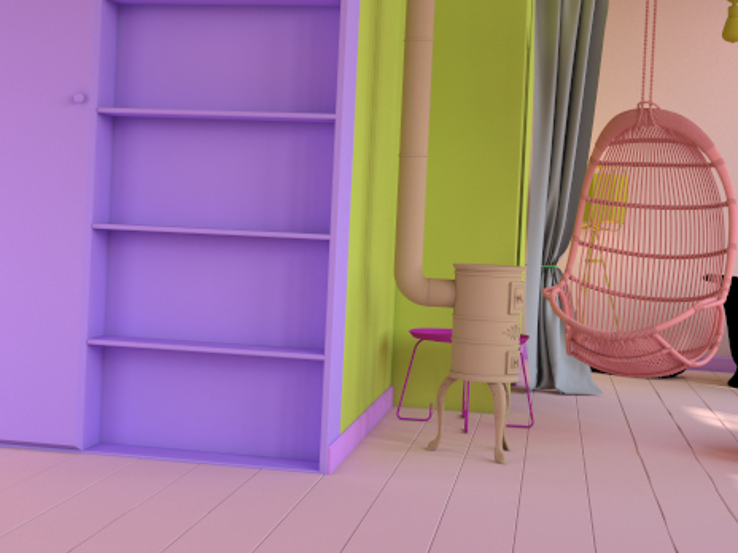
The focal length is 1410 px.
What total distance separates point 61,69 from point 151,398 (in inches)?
55.7

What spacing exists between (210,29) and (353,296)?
1284 millimetres

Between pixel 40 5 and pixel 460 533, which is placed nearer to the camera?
pixel 460 533

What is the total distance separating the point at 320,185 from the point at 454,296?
0.86 meters

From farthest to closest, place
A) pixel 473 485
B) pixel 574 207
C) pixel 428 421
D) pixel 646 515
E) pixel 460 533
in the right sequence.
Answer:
pixel 574 207, pixel 428 421, pixel 473 485, pixel 646 515, pixel 460 533

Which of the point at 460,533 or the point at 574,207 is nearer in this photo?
the point at 460,533

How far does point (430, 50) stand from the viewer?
6.20 m

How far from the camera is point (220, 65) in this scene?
5770mm

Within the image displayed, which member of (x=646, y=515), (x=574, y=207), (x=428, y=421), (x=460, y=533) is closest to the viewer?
(x=460, y=533)

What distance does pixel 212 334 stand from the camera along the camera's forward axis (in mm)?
5811

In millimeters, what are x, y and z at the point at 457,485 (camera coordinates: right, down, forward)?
(332, 800, 5498)

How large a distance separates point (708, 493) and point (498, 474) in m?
0.80

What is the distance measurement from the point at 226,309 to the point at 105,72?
1.10 m

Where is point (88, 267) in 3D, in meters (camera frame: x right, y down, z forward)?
(-1.13, -0.03, 5.63)

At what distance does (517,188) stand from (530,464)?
77.5 inches

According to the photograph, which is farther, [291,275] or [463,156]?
[463,156]

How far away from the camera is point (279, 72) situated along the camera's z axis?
574 cm

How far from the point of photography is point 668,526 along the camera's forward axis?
4.98m

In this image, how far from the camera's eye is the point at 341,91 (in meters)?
5.48

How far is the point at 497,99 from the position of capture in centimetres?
758

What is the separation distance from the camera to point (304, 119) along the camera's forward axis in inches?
221

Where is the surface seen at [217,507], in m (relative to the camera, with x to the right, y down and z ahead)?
(-0.52, 0.79, 4.79)

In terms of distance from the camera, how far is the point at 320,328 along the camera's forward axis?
5.75 meters
